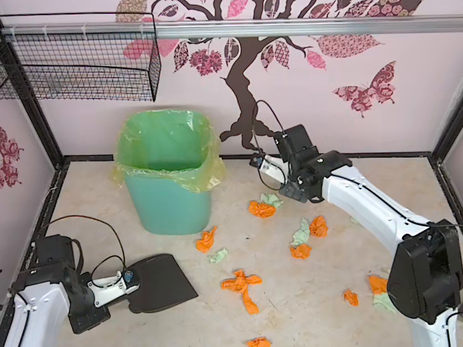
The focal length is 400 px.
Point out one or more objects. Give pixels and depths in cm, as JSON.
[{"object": "green trash bin", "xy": [169, 160], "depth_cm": 102.9}, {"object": "black wire basket", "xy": [125, 67], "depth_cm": 81.9}]
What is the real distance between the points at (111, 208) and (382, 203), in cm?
75.7
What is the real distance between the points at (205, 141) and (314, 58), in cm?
38.6
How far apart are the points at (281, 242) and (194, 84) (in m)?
0.48
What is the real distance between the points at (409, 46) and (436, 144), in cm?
36.9
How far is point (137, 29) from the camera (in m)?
0.92
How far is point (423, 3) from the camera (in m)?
0.93
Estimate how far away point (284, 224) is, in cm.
107.6
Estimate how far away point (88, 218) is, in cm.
73.7
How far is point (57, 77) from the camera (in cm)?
106.9
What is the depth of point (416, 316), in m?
0.57
